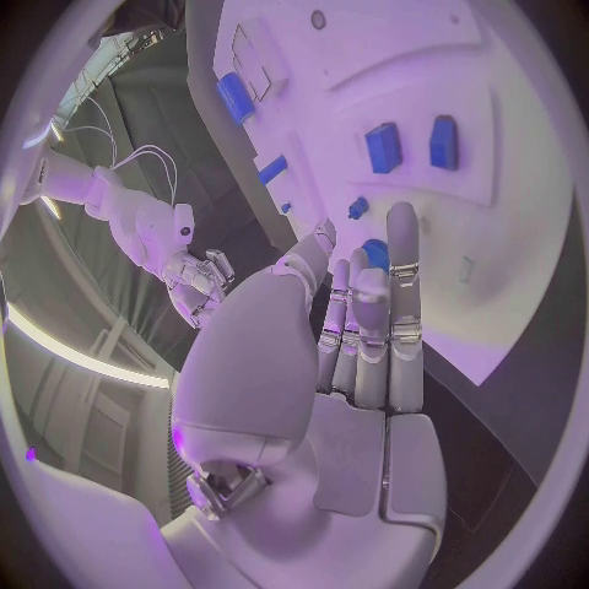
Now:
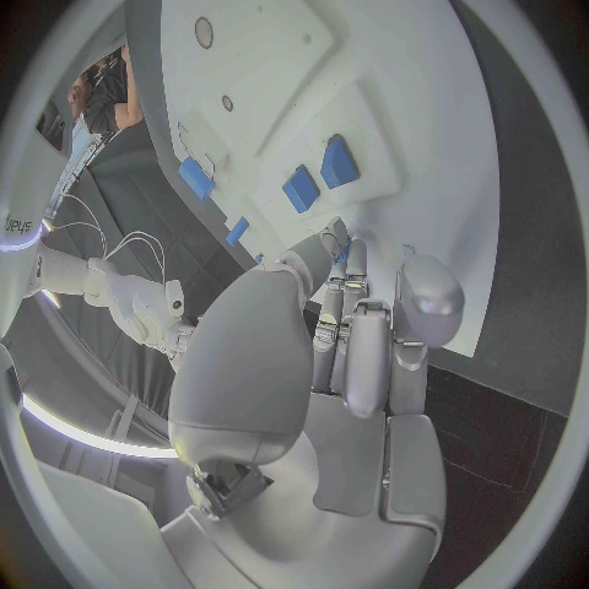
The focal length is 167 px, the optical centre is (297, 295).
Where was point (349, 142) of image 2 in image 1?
[460, 132]
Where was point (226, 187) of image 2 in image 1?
[269, 117]
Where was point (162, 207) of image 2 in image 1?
[181, 131]
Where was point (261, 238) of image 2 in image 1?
[299, 186]
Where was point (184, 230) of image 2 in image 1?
[200, 159]
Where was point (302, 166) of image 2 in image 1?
[392, 124]
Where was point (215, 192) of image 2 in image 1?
[252, 120]
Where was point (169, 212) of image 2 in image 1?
[188, 138]
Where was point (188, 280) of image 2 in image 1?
[197, 211]
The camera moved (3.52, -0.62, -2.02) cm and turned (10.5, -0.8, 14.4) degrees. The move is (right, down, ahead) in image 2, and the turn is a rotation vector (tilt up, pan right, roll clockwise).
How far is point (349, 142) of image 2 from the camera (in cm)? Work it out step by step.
Same point in image 1: (460, 132)
Lens distortion: too large to triangulate
Depth ≈ 7.5 cm
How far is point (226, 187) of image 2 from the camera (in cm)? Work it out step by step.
Same point in image 1: (269, 117)
Lens distortion: too large to triangulate
Depth ≈ 22.4 cm
